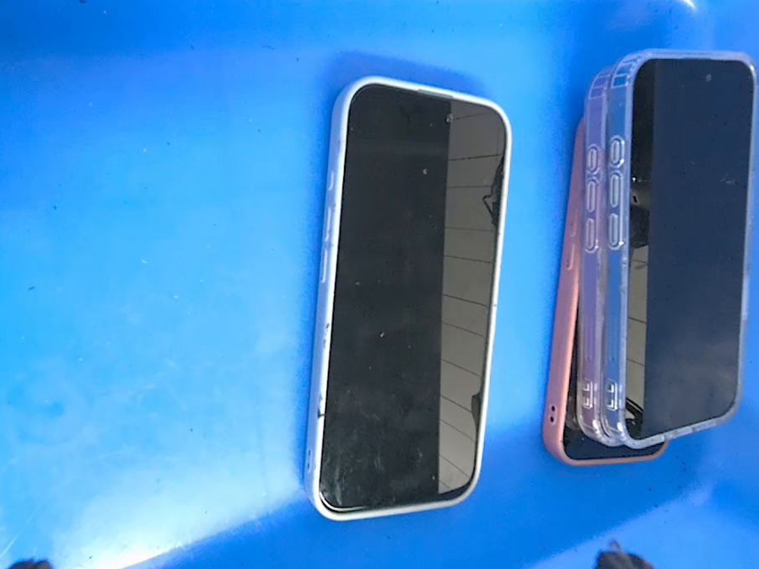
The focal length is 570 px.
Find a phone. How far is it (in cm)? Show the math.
Position in the image: (418, 174)
Edges: (386, 514), (426, 86)
Size in pixels = sqrt((426 - 386)^2 + (514 - 86)^2) = 430 px
Real size: about 15.6 cm
Distance from the camera = focal length * real size / size in pixels = 570 * 15.6 / 430 = 20.7 cm
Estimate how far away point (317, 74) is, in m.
0.200
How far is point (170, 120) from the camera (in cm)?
18.3
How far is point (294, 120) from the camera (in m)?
0.199
